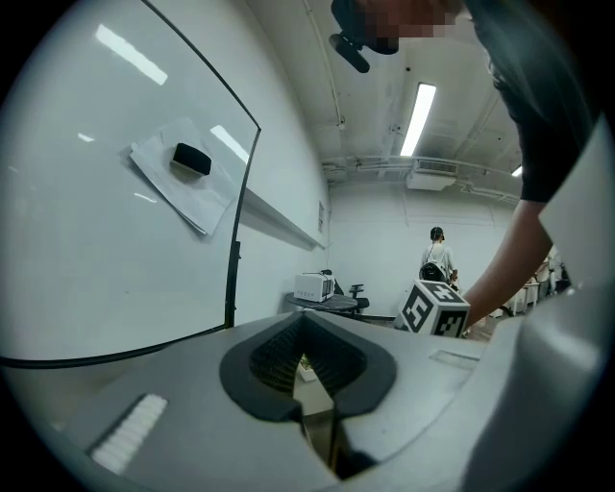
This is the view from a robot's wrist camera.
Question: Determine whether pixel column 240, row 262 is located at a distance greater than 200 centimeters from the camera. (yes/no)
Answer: No

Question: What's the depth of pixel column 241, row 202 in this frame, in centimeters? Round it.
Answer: Close to 54 centimeters.

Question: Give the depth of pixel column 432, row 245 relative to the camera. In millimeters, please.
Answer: 1690 millimeters from the camera.

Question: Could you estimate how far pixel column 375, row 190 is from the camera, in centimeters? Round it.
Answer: Looks like 331 centimeters.

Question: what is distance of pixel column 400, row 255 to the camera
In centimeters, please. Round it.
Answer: Maybe 288 centimeters.

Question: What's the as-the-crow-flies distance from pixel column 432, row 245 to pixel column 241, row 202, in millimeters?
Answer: My estimate is 2374 millimeters.

